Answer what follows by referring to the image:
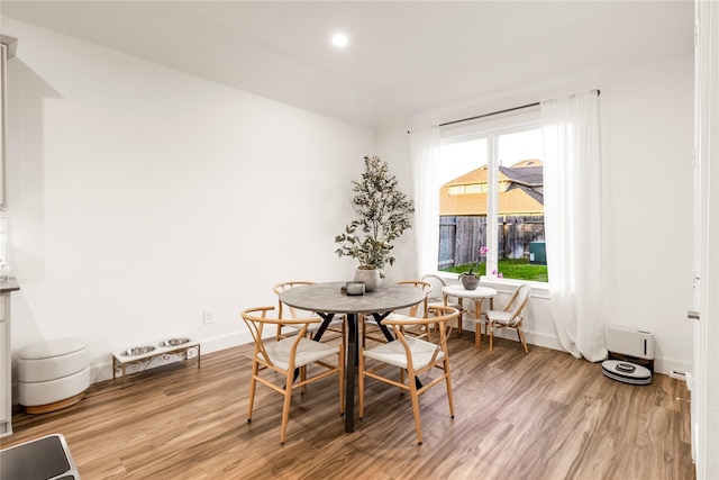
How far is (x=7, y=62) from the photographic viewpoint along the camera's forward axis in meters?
2.44

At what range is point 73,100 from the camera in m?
2.82

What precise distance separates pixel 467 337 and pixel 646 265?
1954 mm

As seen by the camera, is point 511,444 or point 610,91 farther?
point 610,91

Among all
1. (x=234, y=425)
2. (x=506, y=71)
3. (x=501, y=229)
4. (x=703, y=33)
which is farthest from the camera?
(x=501, y=229)

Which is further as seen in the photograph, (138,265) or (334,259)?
(334,259)

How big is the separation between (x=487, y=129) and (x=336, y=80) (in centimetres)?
198

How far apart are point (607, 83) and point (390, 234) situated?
2.78 m

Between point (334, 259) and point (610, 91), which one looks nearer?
point (610, 91)

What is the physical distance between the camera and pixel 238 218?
3.94 metres

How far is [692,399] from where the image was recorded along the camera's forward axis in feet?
6.91

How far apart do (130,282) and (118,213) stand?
24.9 inches

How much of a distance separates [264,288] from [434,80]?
3232 millimetres

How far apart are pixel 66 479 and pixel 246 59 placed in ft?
12.0

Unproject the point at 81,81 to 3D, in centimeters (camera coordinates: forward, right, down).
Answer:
(286, -228, -130)

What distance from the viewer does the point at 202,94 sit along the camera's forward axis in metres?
3.59

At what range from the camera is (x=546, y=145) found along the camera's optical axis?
383 centimetres

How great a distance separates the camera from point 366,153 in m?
5.47

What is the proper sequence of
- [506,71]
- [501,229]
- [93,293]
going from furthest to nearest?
[501,229] > [506,71] > [93,293]

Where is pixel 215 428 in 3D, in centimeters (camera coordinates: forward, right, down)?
(231, -96, 125)

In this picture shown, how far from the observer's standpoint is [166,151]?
3355 mm

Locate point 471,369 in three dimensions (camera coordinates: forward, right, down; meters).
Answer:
(3.31, 1.06, 1.23)

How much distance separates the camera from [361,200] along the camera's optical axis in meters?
5.02
